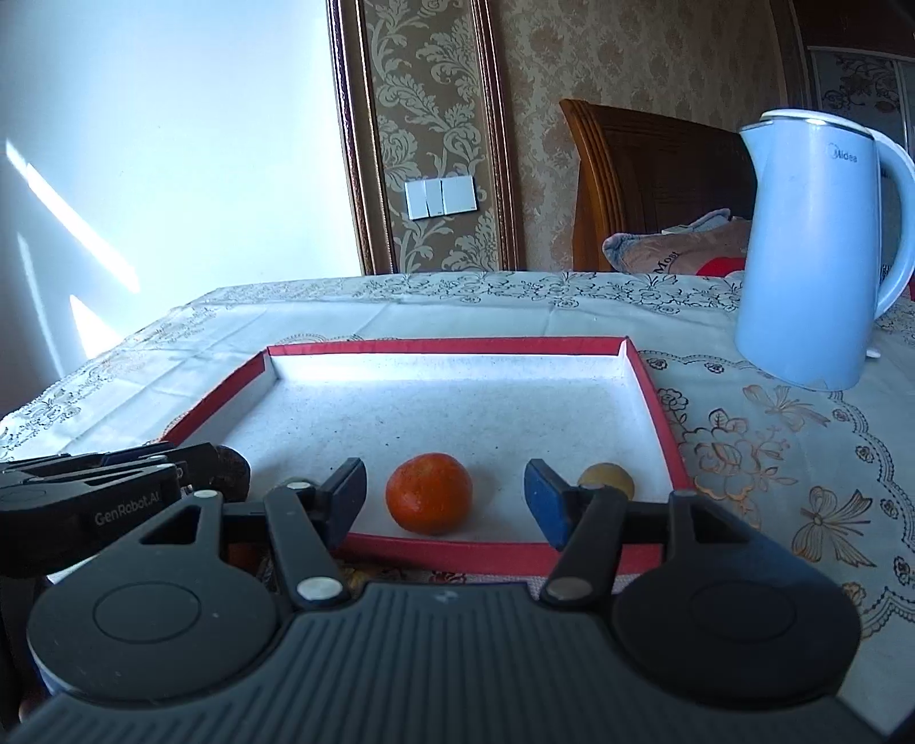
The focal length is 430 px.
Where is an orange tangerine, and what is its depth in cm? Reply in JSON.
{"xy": [428, 501], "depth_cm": 19.6}
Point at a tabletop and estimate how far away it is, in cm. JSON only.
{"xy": [771, 458], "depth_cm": 20.9}
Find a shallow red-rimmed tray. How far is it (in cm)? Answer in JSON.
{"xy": [446, 344], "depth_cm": 34.2}
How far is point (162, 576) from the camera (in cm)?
5.1
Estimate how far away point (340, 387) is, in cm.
35.9
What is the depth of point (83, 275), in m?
0.735
